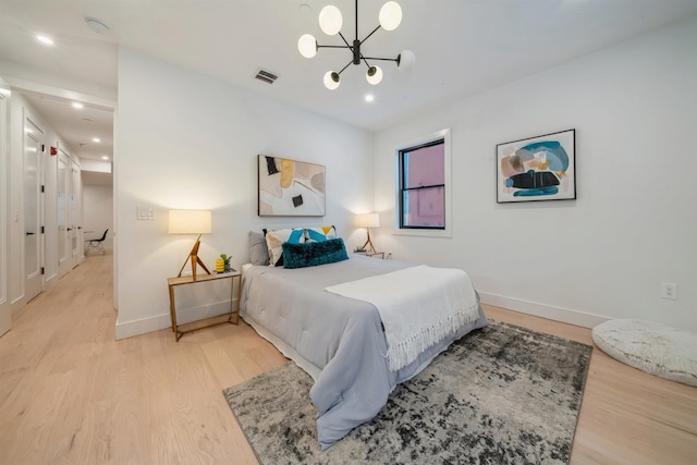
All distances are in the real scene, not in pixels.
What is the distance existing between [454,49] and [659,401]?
2982 millimetres

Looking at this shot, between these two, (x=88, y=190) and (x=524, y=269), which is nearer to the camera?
(x=524, y=269)

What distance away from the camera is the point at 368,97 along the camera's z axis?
10.6 ft

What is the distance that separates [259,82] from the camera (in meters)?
2.88

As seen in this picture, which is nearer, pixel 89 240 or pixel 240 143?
pixel 240 143

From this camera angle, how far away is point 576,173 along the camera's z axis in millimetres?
2539

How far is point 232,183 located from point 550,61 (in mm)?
3601

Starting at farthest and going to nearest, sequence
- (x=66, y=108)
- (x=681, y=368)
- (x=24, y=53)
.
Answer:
(x=66, y=108) > (x=24, y=53) > (x=681, y=368)

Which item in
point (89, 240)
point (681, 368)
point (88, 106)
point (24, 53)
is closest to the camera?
point (681, 368)

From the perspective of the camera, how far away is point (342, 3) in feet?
6.04

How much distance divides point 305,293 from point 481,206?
8.32 ft

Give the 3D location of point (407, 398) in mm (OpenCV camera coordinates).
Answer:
(366, 1020, 1553)

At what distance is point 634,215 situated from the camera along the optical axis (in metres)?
2.27

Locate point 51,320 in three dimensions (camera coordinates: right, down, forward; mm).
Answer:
(-3109, 924, 2641)

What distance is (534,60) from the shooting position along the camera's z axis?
2527 millimetres

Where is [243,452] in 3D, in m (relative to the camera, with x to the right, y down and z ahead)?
(-0.50, 1.04, 1.19)

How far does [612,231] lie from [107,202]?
11993 mm

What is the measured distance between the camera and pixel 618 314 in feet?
7.75

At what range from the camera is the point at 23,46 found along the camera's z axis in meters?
2.26

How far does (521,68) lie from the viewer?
2656 mm

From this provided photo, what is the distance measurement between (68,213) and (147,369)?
18.0 feet

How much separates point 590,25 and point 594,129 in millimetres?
880
